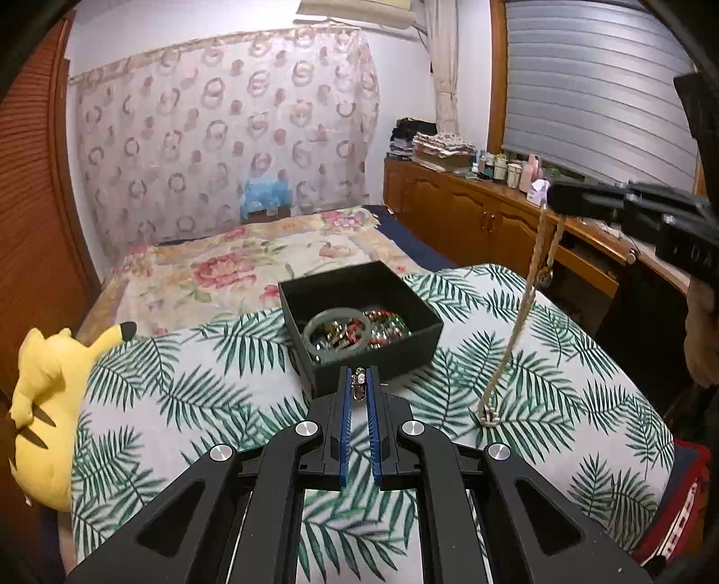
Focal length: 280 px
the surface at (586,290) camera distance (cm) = 114.1
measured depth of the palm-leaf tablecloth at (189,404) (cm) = 22.4
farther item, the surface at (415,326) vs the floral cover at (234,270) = floral cover at (234,270)
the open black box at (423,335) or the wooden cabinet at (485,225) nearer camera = open black box
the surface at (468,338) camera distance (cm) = 31.5
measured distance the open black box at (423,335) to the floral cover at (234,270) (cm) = 93.4
